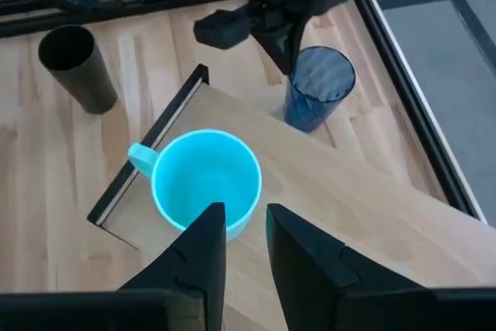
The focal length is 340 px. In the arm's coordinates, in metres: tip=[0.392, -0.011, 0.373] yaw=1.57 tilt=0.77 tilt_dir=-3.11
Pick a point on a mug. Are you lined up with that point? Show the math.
Mug: at (206, 190)
Spot straight below the gripper: (240, 277)
Offset right in the image: about -0.032 m
Offset up in the image: about 0.082 m
Image right, in the arm's axes = (cos(yaw), sin(yaw)) = (cos(1.57), sin(1.57)) = (0.001, 1.000)
Image up, in the arm's axes = (-sin(yaw), cos(yaw)) = (-1.000, 0.001)
Move = offset right * image right + offset up * image up = -0.032 * (0.001, 1.000) + 0.082 * (-1.000, 0.001) = (-0.082, -0.032) m
New position = tip + move = (0.392, -0.011) + (-0.082, -0.032) = (0.310, -0.043) m
Distance to move = sqrt((-0.082)^2 + (-0.032)^2) = 0.088 m
Lined up (within 0.02 m)? 0.088 >= 0.02, so no
